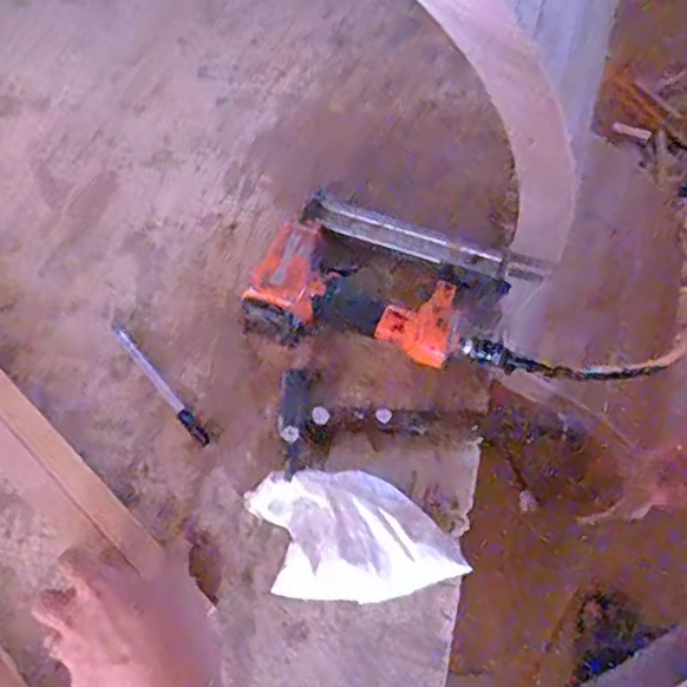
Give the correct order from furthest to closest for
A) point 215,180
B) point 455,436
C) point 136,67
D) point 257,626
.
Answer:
point 136,67, point 215,180, point 455,436, point 257,626

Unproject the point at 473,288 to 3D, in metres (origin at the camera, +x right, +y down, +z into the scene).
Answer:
(0.129, -0.054, 0.688)

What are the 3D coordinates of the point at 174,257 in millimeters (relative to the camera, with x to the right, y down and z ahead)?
(-177, -89, 727)

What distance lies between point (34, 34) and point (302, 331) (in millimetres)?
574

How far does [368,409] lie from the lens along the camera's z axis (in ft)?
2.038

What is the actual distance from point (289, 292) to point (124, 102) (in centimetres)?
38.2

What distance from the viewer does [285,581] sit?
0.547 meters

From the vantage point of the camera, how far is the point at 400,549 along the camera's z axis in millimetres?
543

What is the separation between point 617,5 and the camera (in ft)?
2.131

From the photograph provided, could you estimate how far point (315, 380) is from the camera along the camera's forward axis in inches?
24.32

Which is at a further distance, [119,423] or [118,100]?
[118,100]

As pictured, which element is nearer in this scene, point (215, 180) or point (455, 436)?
point (455, 436)

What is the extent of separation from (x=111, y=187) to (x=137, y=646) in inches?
20.09

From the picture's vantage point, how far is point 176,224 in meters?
0.750

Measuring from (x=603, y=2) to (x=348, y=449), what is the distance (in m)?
0.480

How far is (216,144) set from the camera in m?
0.793

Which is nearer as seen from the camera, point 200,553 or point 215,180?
point 200,553

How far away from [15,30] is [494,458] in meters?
0.784

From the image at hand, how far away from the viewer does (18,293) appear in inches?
27.28

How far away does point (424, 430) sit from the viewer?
623 millimetres

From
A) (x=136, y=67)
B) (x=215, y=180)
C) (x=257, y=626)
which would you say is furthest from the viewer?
(x=136, y=67)

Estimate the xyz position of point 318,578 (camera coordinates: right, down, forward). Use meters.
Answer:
(-0.020, 0.183, 0.542)

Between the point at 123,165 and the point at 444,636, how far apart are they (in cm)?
59.9
